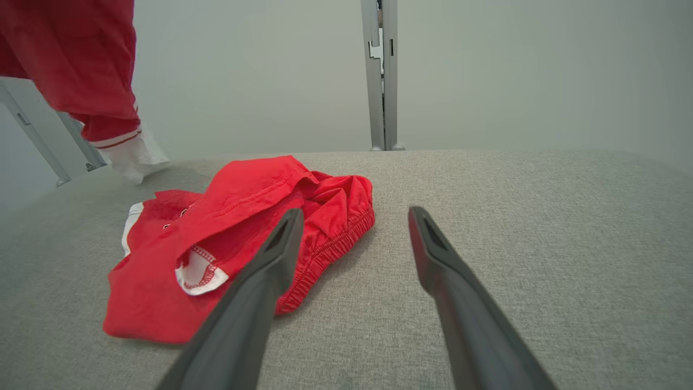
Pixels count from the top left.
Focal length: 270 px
Quick one: depth of pixel (476, 156)? Measure in centimetres.
Answer: 35.7 cm
Where along the depth axis is pixel (584, 171), counting from the camera? Measure in centimetres.
Answer: 30.0 cm
Now find how far pixel (584, 171) is from pixel (476, 156). Measure in centimetres.
Answer: 11.7 cm
